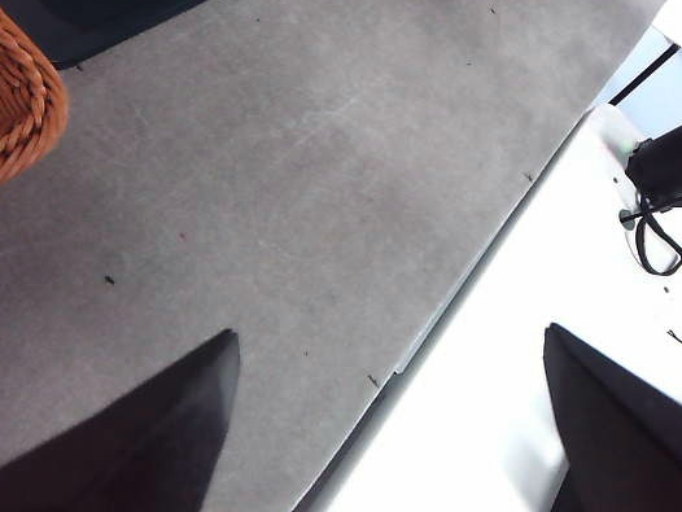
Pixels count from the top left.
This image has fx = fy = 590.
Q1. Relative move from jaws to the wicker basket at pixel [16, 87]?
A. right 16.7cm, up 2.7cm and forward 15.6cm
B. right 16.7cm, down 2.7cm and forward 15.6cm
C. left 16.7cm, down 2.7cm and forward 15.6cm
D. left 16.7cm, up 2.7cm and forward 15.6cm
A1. D

